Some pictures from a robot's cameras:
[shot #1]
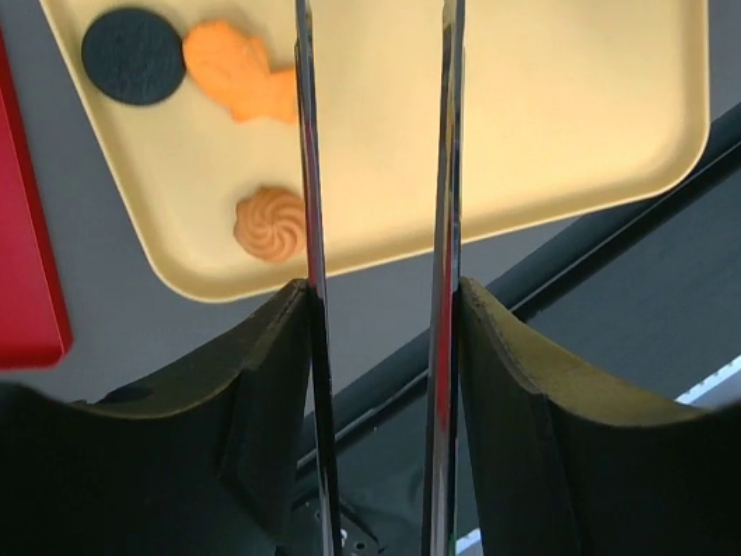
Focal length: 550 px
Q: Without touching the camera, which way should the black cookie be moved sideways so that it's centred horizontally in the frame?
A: Right.
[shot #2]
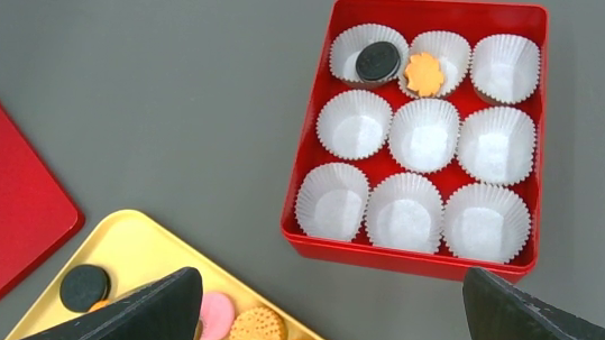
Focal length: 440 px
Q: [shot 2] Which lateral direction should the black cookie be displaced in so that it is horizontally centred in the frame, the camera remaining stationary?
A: Right.
